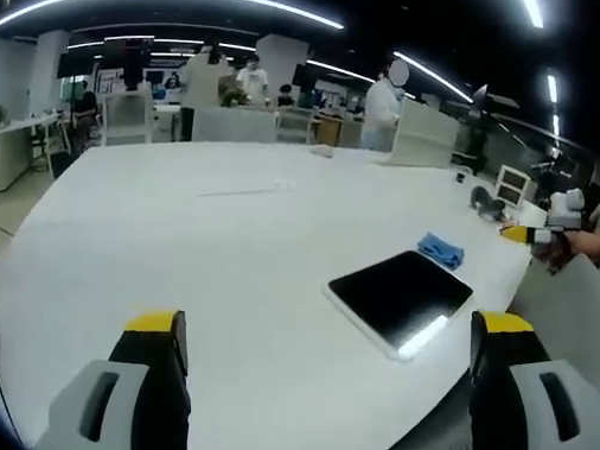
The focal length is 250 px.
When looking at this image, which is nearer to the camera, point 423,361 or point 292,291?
point 423,361

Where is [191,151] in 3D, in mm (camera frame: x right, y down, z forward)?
(-512, -334, 1062)

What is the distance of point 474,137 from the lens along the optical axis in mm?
1925

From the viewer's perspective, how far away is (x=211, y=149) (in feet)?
3.700

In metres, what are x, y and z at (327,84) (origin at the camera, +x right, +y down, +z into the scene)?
(0.614, -3.373, 5.388)

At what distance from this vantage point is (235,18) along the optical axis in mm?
3444

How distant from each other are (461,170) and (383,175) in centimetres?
117.6

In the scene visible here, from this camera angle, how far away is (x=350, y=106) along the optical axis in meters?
5.594

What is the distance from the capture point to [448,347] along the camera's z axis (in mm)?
266

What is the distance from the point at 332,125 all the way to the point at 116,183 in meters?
4.377

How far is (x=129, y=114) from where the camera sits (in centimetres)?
147.8

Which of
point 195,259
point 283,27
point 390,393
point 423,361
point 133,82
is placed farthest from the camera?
point 283,27

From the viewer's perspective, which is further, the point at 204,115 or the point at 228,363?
the point at 204,115

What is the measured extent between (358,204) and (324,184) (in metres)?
0.172

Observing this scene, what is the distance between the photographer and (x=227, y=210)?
571 mm

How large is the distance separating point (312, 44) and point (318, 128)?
2161 mm

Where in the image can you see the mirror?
(401, 299)

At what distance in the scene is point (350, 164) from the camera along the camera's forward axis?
1147mm
